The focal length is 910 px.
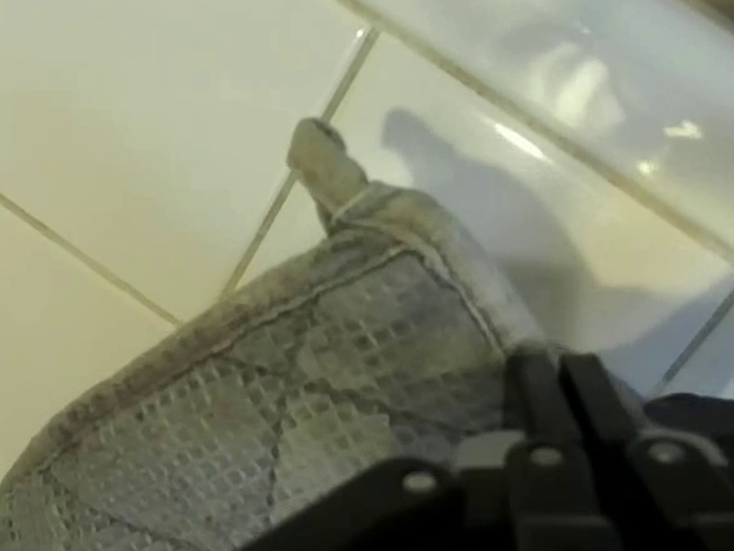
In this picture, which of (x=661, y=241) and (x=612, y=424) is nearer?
(x=612, y=424)

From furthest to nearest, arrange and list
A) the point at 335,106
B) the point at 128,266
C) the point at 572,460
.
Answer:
the point at 128,266, the point at 335,106, the point at 572,460

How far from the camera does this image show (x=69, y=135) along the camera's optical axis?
27.3cm

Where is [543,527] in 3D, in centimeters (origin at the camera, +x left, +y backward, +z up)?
(-2.0, -10.2, -2.9)

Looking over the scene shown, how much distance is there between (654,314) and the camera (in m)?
0.235

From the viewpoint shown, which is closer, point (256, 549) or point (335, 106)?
point (256, 549)

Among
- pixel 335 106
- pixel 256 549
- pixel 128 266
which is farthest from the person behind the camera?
pixel 128 266

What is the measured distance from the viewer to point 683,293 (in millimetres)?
231

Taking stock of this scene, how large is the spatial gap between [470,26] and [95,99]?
11.1 centimetres

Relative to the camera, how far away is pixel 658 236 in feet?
0.755

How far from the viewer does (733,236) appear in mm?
225

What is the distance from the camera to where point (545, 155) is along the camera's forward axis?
0.234m

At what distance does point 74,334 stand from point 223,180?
73mm

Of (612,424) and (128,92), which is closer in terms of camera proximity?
(612,424)

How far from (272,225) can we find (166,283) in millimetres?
39

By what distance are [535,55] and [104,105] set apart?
124mm

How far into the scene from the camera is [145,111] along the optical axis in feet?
0.866

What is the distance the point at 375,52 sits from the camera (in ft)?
0.791

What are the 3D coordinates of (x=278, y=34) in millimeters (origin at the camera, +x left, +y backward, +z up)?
(24, -248, 64)

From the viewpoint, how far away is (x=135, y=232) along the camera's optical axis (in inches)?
10.77

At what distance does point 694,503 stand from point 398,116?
0.152 metres

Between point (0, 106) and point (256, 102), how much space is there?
82 mm

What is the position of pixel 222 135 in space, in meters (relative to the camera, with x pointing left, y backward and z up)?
(0.040, -0.259, 0.039)
